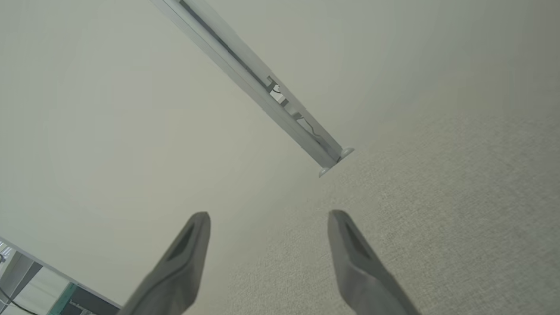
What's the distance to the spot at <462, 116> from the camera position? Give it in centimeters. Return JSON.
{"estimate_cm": 31.1}
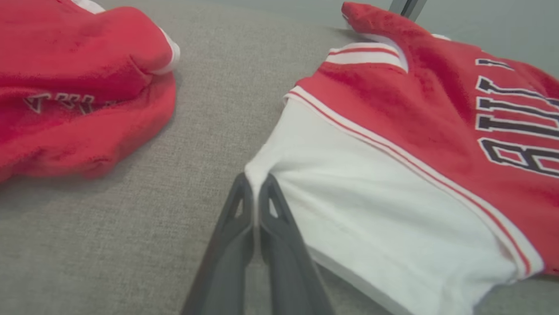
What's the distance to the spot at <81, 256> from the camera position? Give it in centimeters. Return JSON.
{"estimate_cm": 11.4}
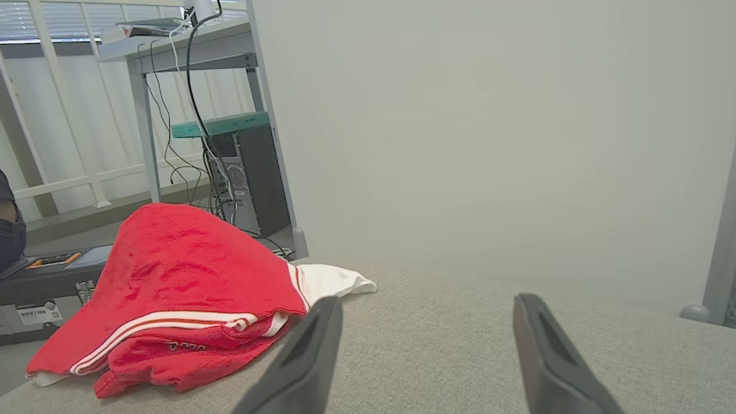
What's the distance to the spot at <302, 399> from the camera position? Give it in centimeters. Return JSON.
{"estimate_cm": 7.8}
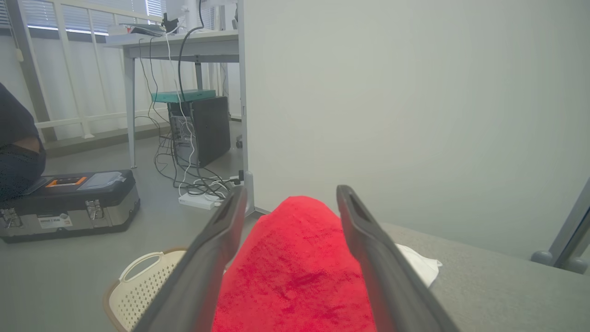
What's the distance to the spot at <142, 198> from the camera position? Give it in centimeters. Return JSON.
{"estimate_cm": 115.2}
